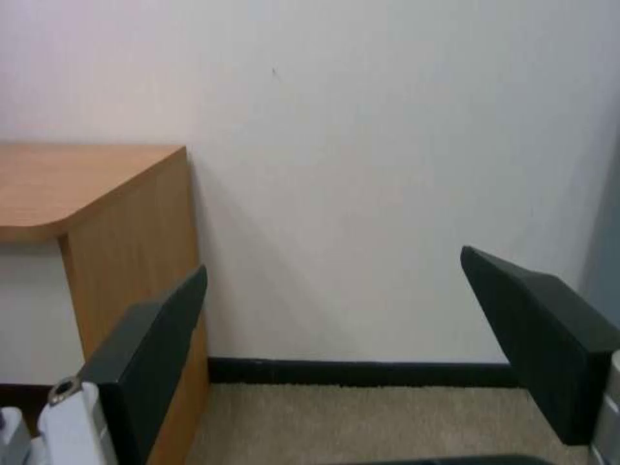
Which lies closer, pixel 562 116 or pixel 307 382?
pixel 562 116

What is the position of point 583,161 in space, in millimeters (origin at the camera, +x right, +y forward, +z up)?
(529, 607, 103)

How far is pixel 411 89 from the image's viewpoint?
22.82 inches

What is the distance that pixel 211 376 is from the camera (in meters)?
0.770

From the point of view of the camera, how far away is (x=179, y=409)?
0.602 m

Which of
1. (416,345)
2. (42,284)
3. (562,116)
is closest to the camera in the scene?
(42,284)

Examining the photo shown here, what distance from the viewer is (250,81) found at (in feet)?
1.912

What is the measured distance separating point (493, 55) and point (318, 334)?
547 millimetres

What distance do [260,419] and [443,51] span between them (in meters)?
0.671

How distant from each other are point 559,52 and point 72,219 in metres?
0.762

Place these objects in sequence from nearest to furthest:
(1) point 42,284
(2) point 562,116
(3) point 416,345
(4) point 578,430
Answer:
1. (4) point 578,430
2. (1) point 42,284
3. (2) point 562,116
4. (3) point 416,345

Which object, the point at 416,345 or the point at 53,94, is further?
the point at 416,345

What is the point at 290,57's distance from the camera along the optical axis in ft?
1.869

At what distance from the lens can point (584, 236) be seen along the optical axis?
651mm

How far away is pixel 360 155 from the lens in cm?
61.6

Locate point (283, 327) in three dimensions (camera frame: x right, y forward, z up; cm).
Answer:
(-6.5, 73.4, -16.6)

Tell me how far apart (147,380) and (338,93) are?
556 mm

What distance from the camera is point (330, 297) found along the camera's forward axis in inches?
27.81

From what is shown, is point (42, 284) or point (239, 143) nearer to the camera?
point (42, 284)

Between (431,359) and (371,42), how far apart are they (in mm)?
546

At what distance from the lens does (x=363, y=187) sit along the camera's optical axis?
63.3cm

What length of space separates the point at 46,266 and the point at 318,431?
0.549m

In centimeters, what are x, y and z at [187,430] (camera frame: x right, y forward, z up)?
(-25.3, 64.0, -30.4)
